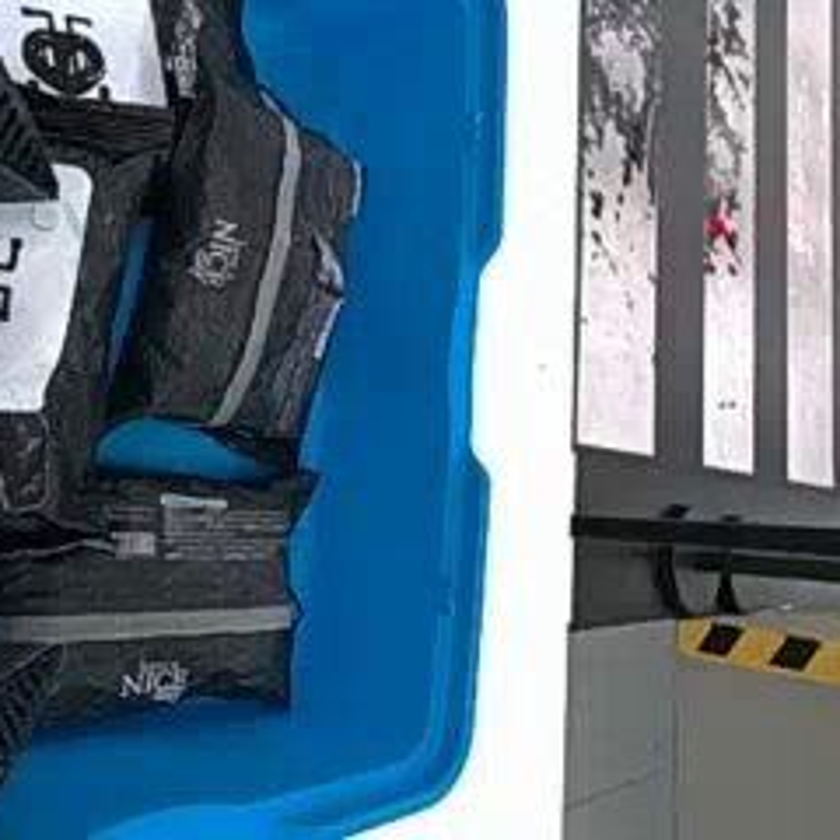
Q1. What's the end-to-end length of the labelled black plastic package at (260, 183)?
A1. 11 cm

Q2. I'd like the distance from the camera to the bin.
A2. 32 cm

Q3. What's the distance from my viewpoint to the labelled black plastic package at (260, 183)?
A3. 25 cm

